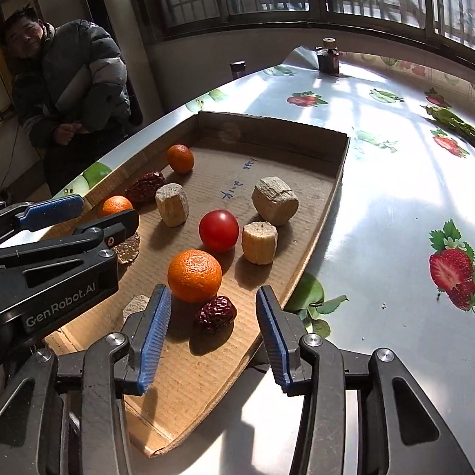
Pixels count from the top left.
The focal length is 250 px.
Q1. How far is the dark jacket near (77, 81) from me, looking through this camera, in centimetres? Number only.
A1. 75.3

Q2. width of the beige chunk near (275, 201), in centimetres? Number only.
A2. 3.7

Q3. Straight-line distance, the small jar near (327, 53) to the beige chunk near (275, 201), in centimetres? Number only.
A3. 56.2

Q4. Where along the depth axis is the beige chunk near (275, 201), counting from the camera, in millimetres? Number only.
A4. 178

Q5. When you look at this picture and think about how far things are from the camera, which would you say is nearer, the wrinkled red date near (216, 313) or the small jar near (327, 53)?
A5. wrinkled red date

